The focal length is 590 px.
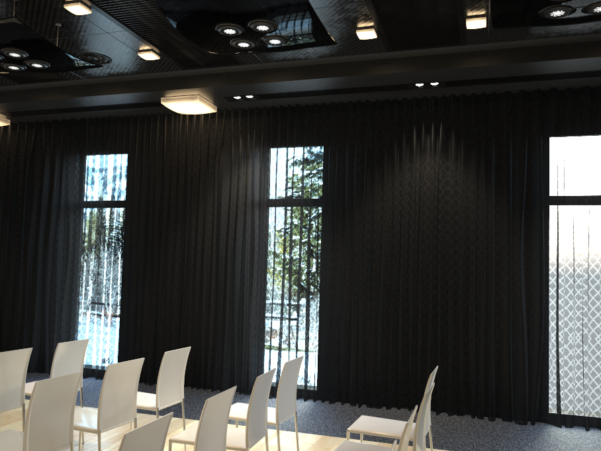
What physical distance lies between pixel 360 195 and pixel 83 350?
3.42 meters

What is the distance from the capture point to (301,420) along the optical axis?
5.86 metres

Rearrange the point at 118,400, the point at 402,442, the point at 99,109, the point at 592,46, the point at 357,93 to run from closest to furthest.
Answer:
the point at 402,442
the point at 118,400
the point at 592,46
the point at 357,93
the point at 99,109

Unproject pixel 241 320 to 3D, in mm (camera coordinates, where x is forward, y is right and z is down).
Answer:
(6959, -705, 1134)

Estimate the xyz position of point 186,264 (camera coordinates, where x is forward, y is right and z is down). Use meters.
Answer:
(7.25, -1.42, 0.48)

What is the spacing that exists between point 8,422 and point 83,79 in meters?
3.86

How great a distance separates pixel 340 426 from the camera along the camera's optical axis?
5.68 m

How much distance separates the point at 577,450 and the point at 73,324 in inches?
238

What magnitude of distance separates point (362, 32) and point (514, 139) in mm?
2189

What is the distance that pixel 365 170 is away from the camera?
6.66 meters

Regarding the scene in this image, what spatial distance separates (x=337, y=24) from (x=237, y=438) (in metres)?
3.55

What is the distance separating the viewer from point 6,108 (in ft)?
25.2

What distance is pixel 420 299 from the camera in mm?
6355

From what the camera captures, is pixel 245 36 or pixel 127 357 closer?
pixel 245 36

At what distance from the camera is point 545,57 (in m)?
5.53

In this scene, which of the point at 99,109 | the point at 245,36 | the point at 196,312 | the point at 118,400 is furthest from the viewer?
the point at 99,109

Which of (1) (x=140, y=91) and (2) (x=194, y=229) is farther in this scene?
(2) (x=194, y=229)

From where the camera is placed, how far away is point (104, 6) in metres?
5.00

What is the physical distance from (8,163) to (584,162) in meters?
7.34

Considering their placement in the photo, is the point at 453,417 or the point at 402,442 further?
the point at 453,417

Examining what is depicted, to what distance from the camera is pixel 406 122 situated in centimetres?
664

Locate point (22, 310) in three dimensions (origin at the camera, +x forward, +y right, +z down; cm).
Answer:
(795, -379, 117)

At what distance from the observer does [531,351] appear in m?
6.09
